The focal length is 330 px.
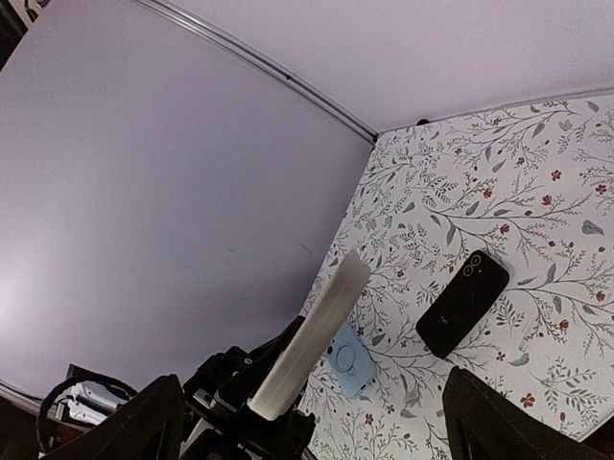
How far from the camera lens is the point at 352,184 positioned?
34.83 inches

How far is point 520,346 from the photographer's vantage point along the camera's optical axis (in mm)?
313

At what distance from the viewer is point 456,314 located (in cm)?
40.4

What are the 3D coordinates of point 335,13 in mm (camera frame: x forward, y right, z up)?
(493, 47, 381)

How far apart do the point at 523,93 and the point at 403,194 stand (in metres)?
0.308

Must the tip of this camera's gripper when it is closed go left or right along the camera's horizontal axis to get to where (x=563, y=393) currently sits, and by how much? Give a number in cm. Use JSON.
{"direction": "right", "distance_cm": 26.8}

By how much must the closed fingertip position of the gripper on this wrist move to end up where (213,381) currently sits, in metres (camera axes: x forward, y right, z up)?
(0.135, -0.075, -0.067)

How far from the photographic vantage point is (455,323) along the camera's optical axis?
1.310 ft

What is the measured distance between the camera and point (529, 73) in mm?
398

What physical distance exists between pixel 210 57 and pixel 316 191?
43.3cm

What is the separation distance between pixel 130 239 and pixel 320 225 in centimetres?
47.2

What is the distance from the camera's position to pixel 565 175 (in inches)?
13.41

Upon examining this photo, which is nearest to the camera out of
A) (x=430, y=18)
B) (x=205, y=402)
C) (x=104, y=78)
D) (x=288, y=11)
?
(x=205, y=402)

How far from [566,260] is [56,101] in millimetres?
958

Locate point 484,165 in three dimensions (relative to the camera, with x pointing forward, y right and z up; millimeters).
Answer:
(479, 291, 104)

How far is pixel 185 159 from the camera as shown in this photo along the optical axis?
2.270 ft

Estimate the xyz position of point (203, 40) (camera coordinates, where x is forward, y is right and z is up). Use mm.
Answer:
(674, -253, 455)

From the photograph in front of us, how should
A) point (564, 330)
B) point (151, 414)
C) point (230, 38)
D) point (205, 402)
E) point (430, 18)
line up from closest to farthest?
1. point (151, 414)
2. point (205, 402)
3. point (564, 330)
4. point (430, 18)
5. point (230, 38)

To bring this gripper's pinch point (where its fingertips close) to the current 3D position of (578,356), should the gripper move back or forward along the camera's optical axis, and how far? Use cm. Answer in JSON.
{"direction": "forward", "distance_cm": 15.2}

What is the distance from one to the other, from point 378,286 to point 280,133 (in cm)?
44.1

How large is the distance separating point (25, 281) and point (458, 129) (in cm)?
98.3

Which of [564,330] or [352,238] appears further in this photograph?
[352,238]

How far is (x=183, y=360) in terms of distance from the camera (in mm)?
724

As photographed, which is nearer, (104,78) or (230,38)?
(104,78)

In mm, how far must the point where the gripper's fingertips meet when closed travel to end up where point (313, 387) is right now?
571

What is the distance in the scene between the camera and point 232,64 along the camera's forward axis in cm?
71.3

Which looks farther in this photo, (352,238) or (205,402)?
(352,238)
